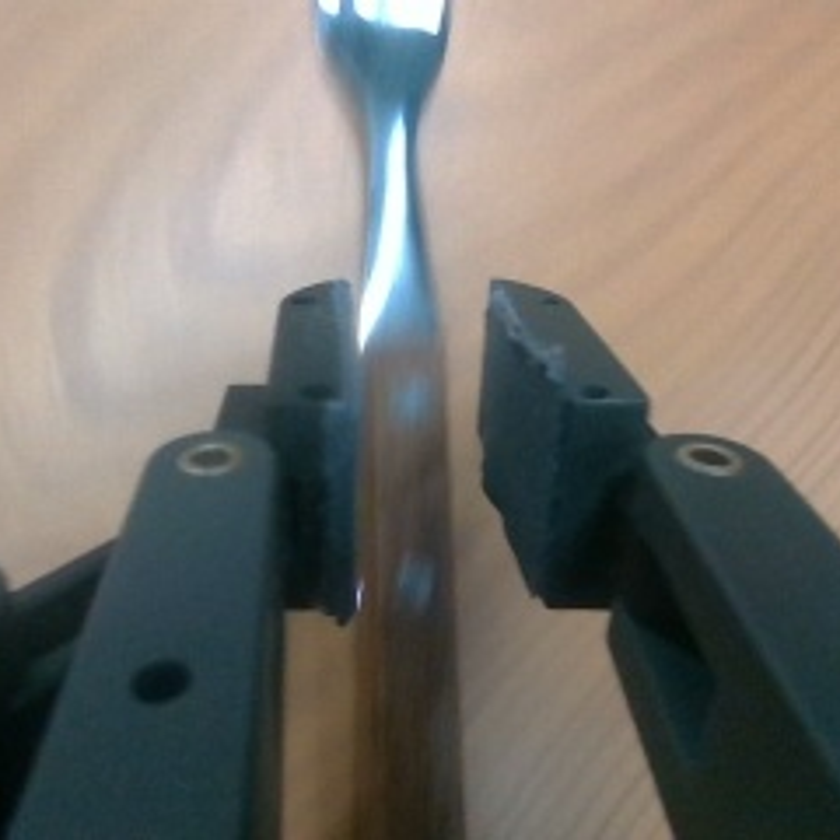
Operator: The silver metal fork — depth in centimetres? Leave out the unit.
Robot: 12.1
